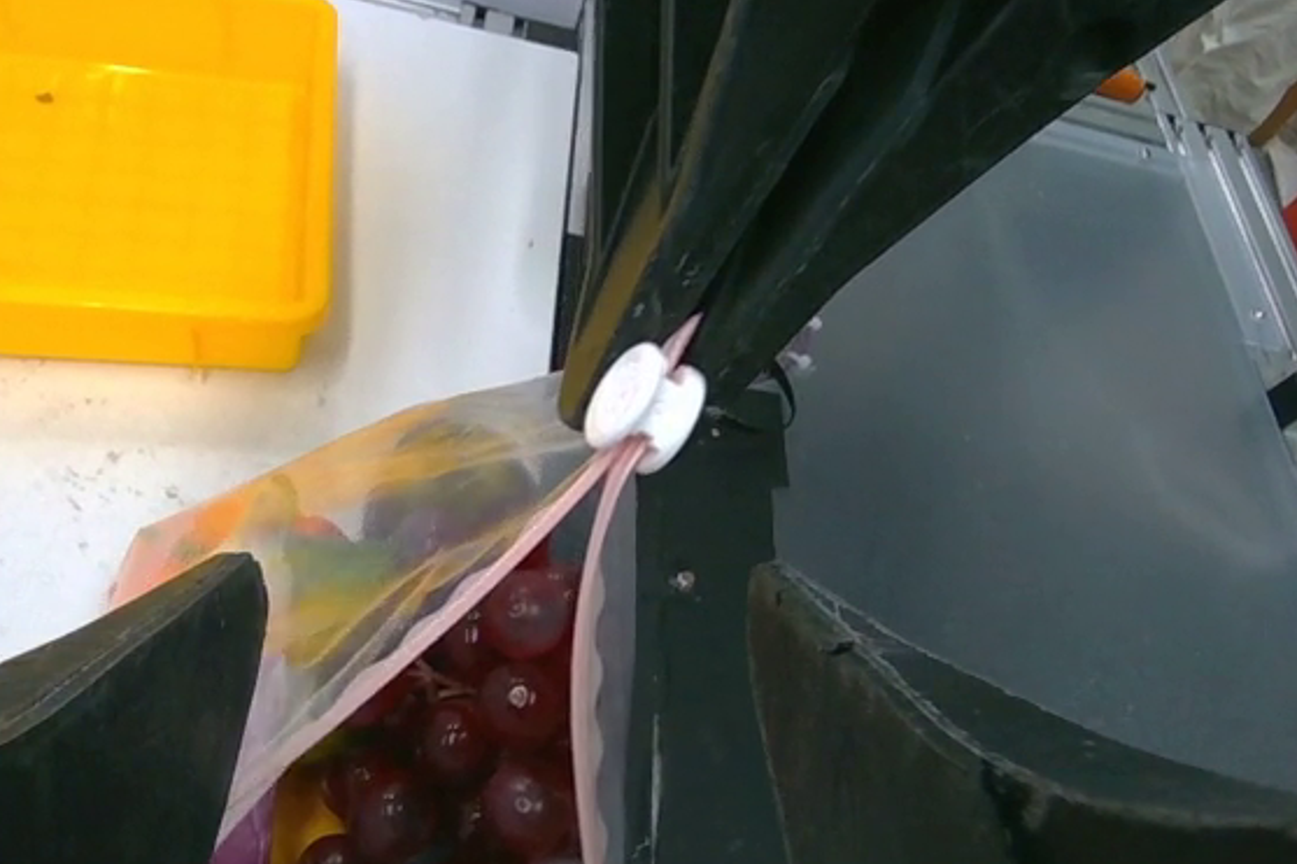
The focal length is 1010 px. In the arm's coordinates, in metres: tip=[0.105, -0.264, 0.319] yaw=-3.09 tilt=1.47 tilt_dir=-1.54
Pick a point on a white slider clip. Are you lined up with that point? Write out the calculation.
White slider clip: at (648, 399)
Going straight down, the gripper lands at: (501, 579)
Error right in the picture ≈ 0.013 m
Error up in the picture ≈ 0.012 m
Picture right, in the arm's axes = (cos(yaw), sin(yaw)) = (cos(-3.09), sin(-3.09)) = (-0.999, -0.052)
Picture up, in the arm's axes = (-sin(yaw), cos(yaw)) = (0.052, -0.999)
Move = error right × picture right + error up × picture up = 0.013 × (-0.999, -0.052) + 0.012 × (0.052, -0.999) = (-0.012, -0.013) m
Target = tip + move = (0.105, -0.264) + (-0.012, -0.013) = (0.093, -0.277) m
Length of the move = √((-0.012)² + (-0.013)²) = 0.018 m
Lined up (within 0.02 m)? 0.018 < 0.02, so yes
